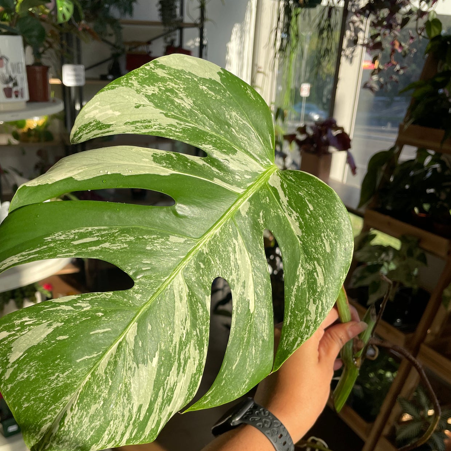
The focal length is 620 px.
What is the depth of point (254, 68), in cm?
304.6
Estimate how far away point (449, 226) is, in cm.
125.1
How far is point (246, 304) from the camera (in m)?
0.501
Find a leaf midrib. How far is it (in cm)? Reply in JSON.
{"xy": [159, 291], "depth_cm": 46.2}
